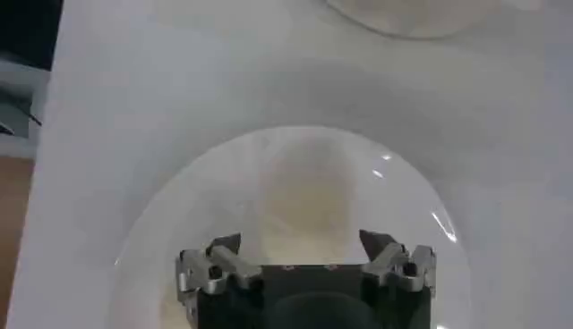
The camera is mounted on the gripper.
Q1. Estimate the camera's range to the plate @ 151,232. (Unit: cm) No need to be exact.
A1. 24 centimetres

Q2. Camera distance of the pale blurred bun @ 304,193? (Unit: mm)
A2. 263 millimetres

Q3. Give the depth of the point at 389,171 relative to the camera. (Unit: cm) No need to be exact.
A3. 27 centimetres

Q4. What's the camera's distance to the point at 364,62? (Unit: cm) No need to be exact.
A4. 28 centimetres

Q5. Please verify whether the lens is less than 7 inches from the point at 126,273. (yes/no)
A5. no

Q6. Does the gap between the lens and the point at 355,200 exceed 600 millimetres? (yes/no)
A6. no

